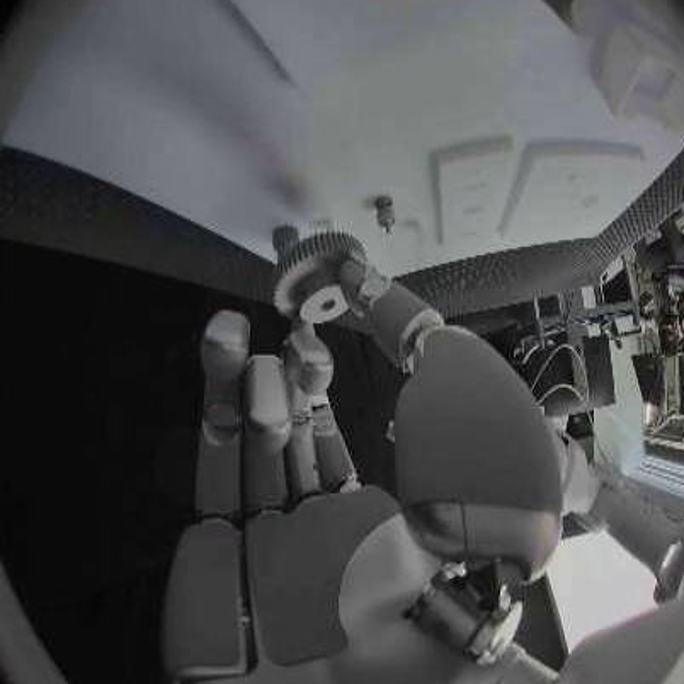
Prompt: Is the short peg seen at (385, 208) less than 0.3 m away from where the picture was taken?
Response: yes

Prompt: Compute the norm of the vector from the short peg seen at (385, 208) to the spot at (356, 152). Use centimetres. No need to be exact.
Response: It comes to 5 cm.

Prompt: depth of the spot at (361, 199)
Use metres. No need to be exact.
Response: The camera is 0.15 m from the spot at (361, 199).

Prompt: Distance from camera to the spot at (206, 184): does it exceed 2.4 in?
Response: yes

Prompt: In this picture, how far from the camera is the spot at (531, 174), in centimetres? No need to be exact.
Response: 11 cm or so.

